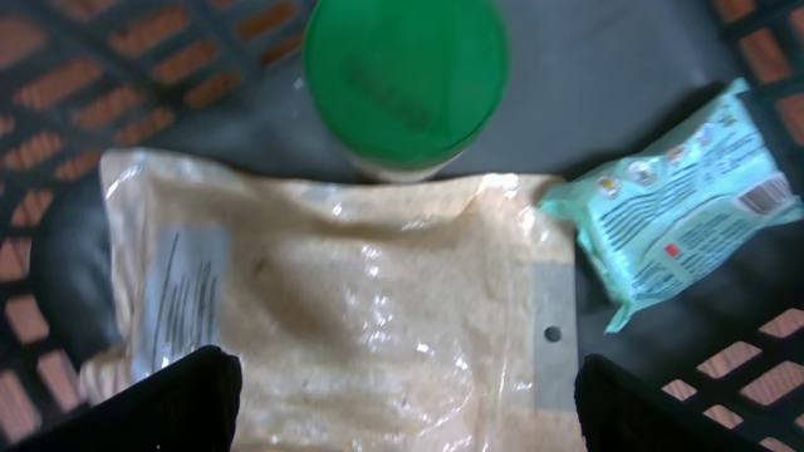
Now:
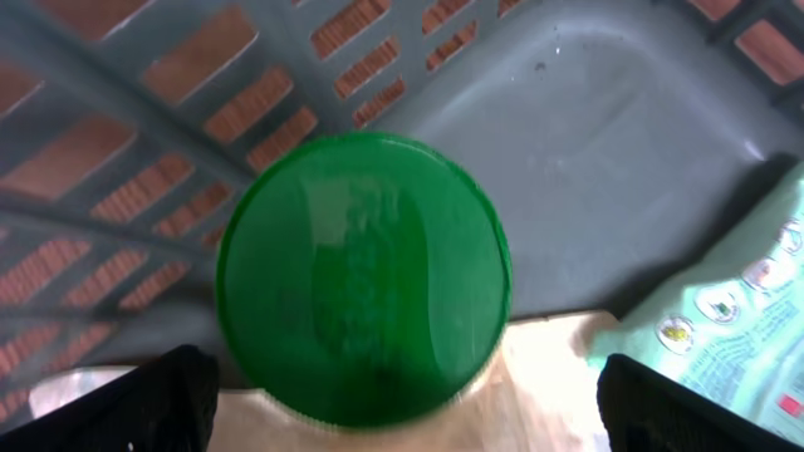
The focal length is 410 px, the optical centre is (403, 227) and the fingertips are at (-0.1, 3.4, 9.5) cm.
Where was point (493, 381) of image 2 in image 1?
[469, 209]
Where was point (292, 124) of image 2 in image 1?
out of view
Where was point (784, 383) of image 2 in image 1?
[673, 236]
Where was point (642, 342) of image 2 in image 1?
[583, 187]
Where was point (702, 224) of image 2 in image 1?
[647, 126]
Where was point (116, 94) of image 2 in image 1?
out of view
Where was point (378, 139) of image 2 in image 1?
out of view
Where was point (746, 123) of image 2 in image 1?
[699, 53]
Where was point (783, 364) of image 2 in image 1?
[675, 224]
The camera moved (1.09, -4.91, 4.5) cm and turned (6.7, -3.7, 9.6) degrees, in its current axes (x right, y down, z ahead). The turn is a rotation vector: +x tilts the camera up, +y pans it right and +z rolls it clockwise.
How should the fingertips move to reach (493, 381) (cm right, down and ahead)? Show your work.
Match in image 1: (469, 209)
Lens distortion: small
Without the rotation = (469, 209) rotated by (-6.7, 3.7, -9.6) degrees = (496, 244)
Shift in y = 244 - 381 = -137 px
Pixels from centre = 244 - 227 = 17 px
Depth = (focal length × move down - pixels from centre × move ahead) / shift = (410 × (-4.91) - 17 × 4.5) / (-137) = (-2013.1 - 76.5) / (-137) = -2089.6 / (-137) = 15.3 cm
Right of the camera = (x - centre x) × depth / focal length = (493 - 403) × 15.3 / 410 = 3.4 cm
Down from the camera = (y - centre y) × depth / focal length = (381 - 227) × 15.3 / 410 = 5.7 cm
Offset = (right, down, depth) - fingertips = (3.4, 5.7, 15.3) - (-0.1, 3.4, 9.5) = (3.5, 2.3, 5.8) cm
Between the fingers? no
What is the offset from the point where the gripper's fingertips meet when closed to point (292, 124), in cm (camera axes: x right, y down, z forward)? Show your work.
Match in image 1: out of view, so can't triangulate
Depth by eye ≈ 12.8 cm
Right of the camera = (x - centre x) × depth / focal length = (292 - 403) × 12.8 / 410 = -3.5 cm
Down from the camera = (y - centre y) × depth / focal length = (124 - 227) × 12.8 / 410 = -3.2 cm
Offset = (right, down, depth) - fingertips = (-3.5, -3.2, 12.8) - (-0.1, 3.4, 9.5) = (-3.4, -6.6, 3.3) cm
Between the fingers? no
